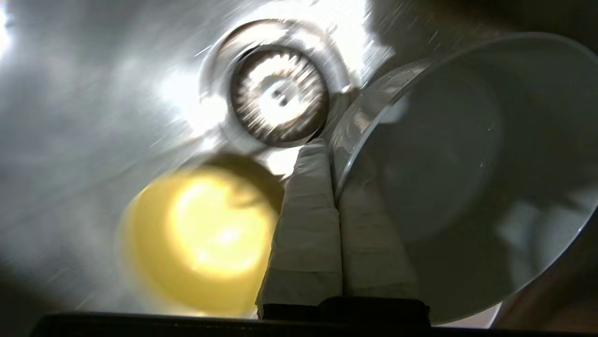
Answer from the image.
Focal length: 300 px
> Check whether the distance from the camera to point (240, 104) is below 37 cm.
Yep
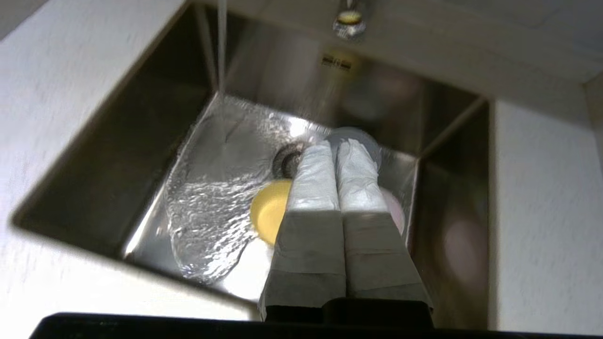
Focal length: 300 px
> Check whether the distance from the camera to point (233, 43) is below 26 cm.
Nope
